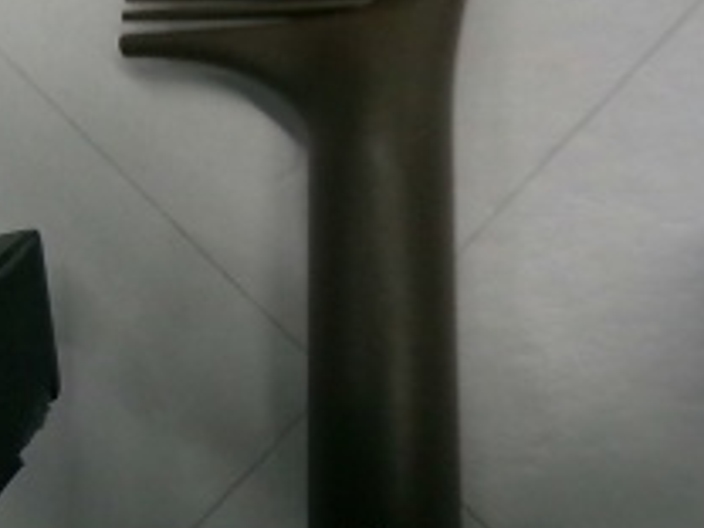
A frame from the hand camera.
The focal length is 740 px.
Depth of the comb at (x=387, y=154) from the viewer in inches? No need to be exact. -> 4 inches
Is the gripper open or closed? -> I can't tell, because the gripper's jaws aren't clearly visible in this photo.
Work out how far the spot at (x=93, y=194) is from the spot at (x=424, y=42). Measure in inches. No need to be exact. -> 2 inches
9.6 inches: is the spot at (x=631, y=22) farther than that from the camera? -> No
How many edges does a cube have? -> A cube has twelve edges.
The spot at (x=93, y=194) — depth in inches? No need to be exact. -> 4 inches
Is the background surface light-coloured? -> Yes, it's pale grey.
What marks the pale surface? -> Thin, dark diagonal lines run across it.
